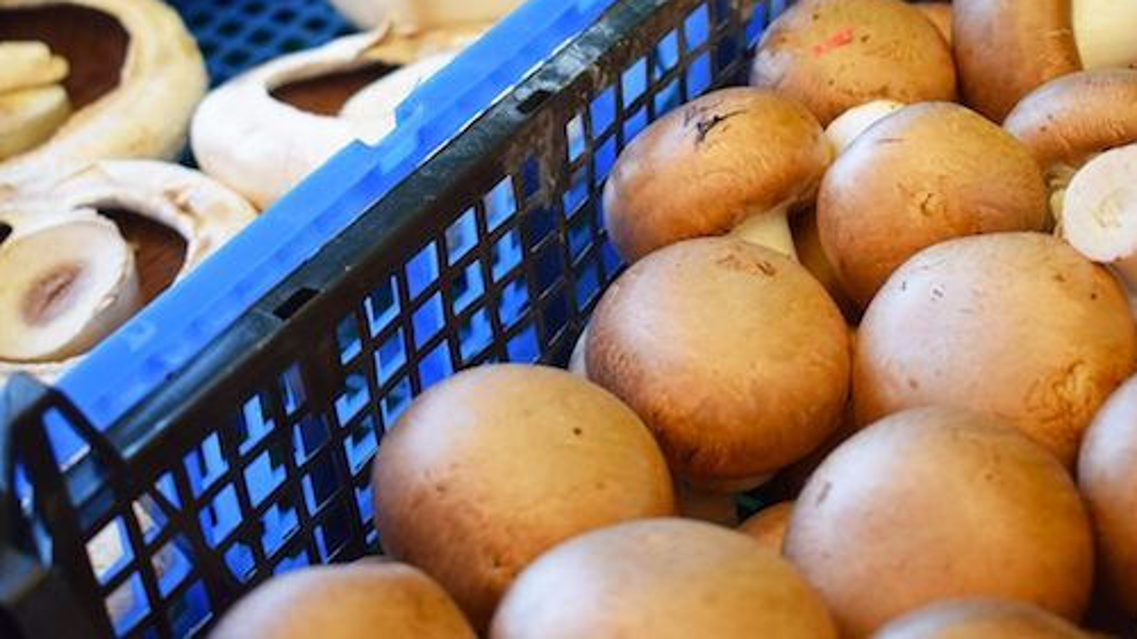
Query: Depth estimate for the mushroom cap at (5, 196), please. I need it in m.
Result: 0.455
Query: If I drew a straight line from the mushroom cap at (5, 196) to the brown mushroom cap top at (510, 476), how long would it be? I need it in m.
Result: 0.177
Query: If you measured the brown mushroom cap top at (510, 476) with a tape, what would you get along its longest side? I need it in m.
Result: 0.043
